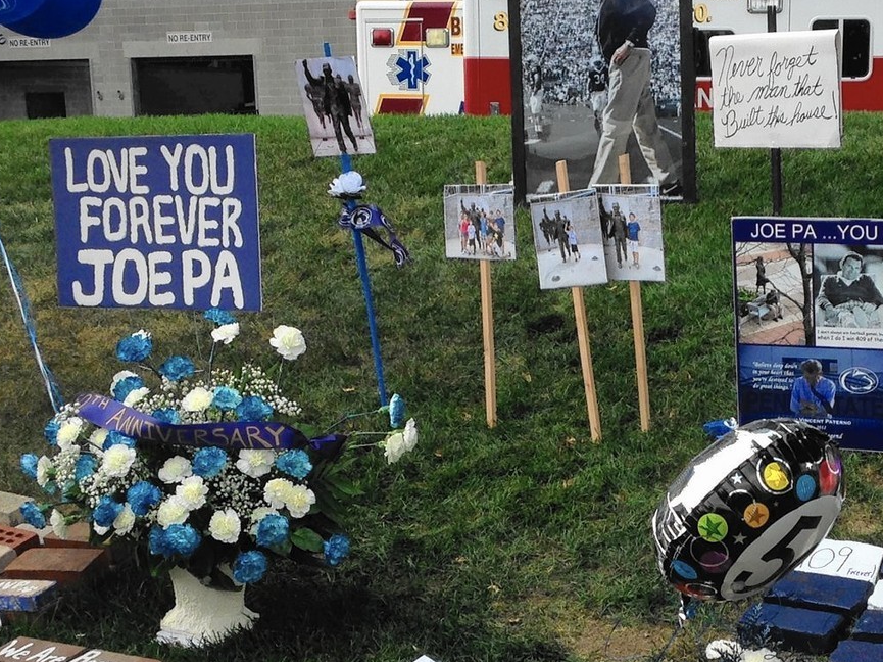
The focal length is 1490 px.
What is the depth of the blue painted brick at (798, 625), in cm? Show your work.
Edges: (738, 621), (840, 635)
True size: about 35.5 cm
Apparent size = sqrt((840 - 738)^2 + (635 - 621)^2) = 103 px
Distance = focal length * true size / apparent size = 1490 * 35.5 / 103 = 513.5 cm
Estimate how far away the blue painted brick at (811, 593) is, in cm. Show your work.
Edges: (773, 585), (866, 599)
True size: about 33.9 cm
Apparent size = sqrt((866 - 773)^2 + (599 - 585)^2) = 94 px
Distance = focal length * true size / apparent size = 1490 * 33.9 / 94 = 537.4 cm
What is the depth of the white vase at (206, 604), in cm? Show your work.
Edges: (174, 598), (258, 616)
True size: about 30.2 cm
Apparent size = sqrt((258 - 174)^2 + (616 - 598)^2) = 86 px
Distance = focal length * true size / apparent size = 1490 * 30.2 / 86 = 523.2 cm
